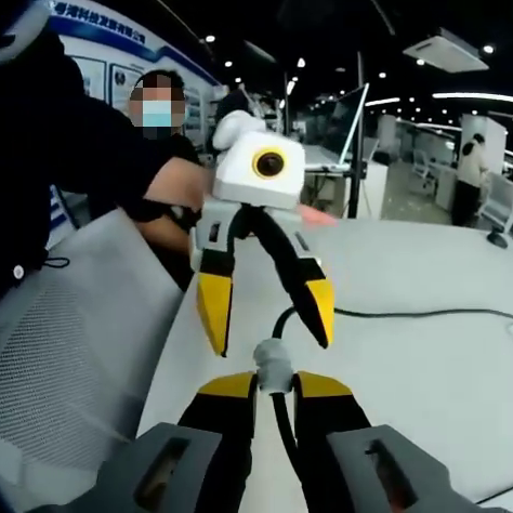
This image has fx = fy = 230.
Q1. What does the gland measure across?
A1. 2 cm

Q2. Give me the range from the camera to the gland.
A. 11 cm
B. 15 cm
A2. A

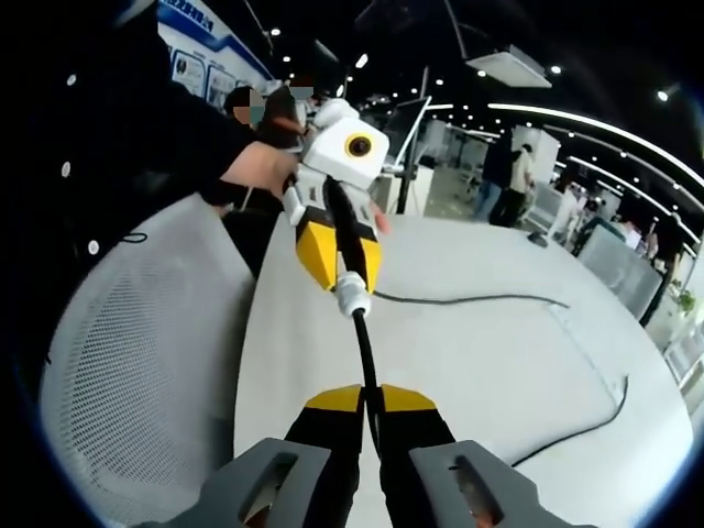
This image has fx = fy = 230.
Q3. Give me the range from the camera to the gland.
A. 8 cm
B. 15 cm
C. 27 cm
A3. B

